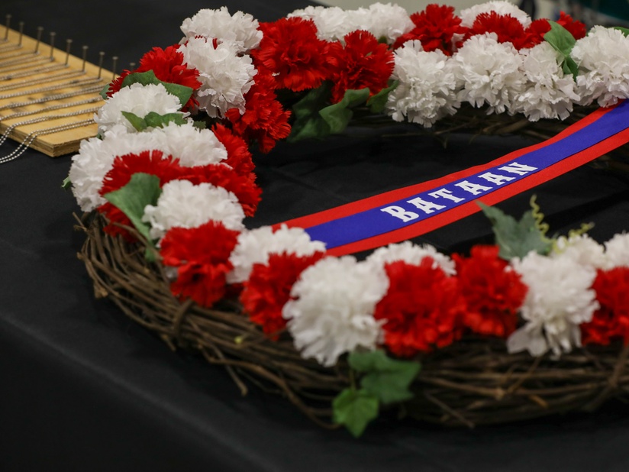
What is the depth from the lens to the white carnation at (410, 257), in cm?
221.4
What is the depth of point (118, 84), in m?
2.48
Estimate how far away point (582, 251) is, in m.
2.22
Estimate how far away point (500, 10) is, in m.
2.65
